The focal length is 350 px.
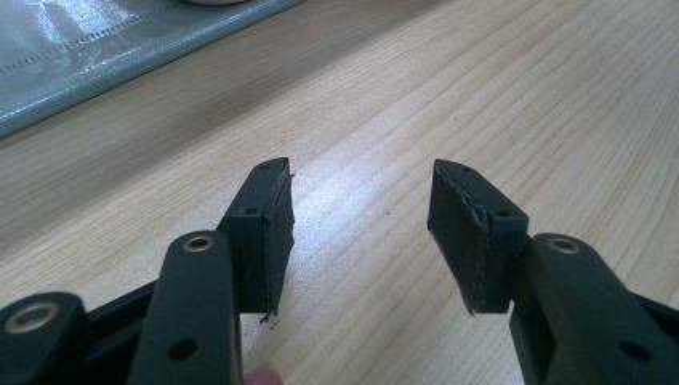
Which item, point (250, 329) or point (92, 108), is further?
point (92, 108)

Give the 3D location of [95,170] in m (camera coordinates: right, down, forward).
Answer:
(-0.092, -0.008, 0.130)

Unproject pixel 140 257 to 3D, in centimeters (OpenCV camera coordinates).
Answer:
(-6.9, 2.2, 11.9)

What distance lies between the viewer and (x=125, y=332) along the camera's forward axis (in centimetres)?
6.3

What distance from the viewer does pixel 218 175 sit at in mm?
137

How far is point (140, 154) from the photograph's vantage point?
0.14 metres

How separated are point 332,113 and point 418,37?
2.93 inches

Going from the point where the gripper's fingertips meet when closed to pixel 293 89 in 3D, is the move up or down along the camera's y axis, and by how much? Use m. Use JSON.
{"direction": "up", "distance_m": 0.043}

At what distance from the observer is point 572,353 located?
0.173 ft

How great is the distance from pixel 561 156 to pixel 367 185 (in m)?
0.10

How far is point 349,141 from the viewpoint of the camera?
0.15 meters

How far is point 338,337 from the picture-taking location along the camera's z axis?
4.63 inches

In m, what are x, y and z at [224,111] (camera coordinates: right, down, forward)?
(-0.050, -0.035, 0.150)

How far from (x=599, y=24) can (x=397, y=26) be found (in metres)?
0.14

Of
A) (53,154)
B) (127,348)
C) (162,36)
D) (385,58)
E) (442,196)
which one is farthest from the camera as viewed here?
(385,58)

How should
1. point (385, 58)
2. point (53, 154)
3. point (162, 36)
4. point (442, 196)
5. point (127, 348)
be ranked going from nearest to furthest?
point (127, 348) < point (442, 196) < point (53, 154) < point (162, 36) < point (385, 58)

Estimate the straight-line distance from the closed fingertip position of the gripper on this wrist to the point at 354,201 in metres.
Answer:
0.03

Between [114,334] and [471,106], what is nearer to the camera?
[114,334]

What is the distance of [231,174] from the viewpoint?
13.8 centimetres

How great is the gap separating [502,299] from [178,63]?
15.9 cm

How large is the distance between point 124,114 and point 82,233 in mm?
51

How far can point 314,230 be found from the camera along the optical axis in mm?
133

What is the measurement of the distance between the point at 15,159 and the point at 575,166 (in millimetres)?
237

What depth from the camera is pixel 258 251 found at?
0.08 m

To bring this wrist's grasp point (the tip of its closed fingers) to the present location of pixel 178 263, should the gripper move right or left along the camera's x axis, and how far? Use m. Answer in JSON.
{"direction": "left", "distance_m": 0.036}

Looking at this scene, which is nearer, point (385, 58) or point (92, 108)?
point (92, 108)

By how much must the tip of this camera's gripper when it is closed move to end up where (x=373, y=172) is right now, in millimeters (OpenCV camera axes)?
(10, -4, 41)
